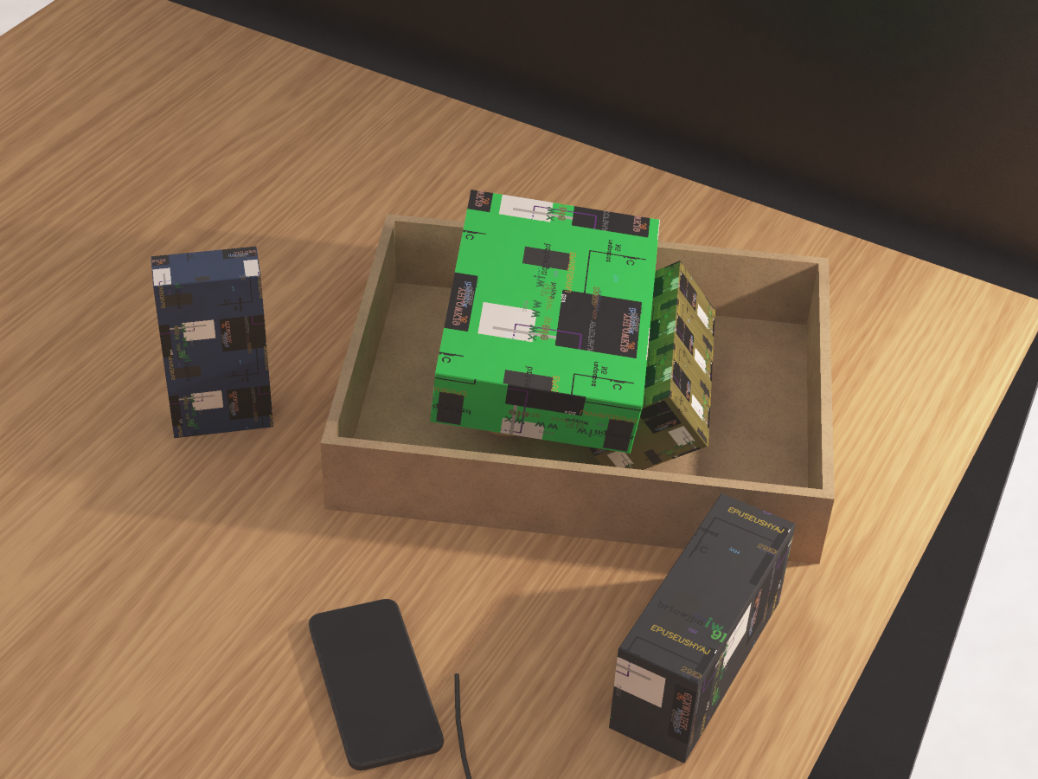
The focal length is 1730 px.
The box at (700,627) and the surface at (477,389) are 0.3 metres apart.
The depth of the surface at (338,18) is 1.9 metres.
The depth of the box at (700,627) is 1.2 metres.
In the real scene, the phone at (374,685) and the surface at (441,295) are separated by 0.5 metres, point to point.
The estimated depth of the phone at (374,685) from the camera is 1.3 metres.
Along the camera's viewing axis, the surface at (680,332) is 1.4 metres out.
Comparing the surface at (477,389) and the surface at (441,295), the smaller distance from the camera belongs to the surface at (477,389).
